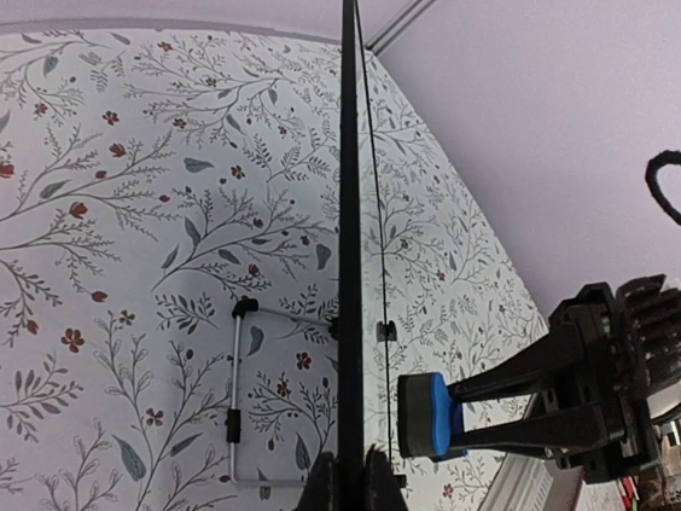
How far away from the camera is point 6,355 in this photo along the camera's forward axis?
0.20 m

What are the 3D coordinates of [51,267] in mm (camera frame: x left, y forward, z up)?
(212, 251, -8)

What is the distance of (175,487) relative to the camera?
241mm

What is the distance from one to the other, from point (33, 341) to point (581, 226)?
824 millimetres

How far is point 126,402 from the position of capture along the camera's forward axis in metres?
0.25

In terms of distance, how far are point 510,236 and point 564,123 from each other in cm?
25.2

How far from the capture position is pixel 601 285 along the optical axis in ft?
0.61

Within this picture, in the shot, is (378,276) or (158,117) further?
(378,276)

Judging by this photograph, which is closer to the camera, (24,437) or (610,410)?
(610,410)

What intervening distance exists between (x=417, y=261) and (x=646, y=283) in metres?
0.44

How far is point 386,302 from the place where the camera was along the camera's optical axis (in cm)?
46.9

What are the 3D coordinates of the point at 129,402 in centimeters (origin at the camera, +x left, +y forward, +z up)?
(14.8, 25.0, -10.2)

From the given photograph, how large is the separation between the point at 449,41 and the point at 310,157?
479mm

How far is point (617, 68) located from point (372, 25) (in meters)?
0.50

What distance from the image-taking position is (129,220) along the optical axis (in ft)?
1.02

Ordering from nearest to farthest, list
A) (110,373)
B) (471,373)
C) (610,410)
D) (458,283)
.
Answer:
(610,410)
(110,373)
(471,373)
(458,283)

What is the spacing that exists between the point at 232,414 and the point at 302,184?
0.27m

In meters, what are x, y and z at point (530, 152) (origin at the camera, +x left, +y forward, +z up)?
(-0.364, 0.717, 0.198)

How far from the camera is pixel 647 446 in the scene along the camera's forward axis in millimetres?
141

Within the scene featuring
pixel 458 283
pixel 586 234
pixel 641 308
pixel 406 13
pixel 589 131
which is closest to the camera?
pixel 641 308

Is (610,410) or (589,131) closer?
(610,410)

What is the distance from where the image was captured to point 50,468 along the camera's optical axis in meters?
0.19

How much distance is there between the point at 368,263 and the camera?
477mm
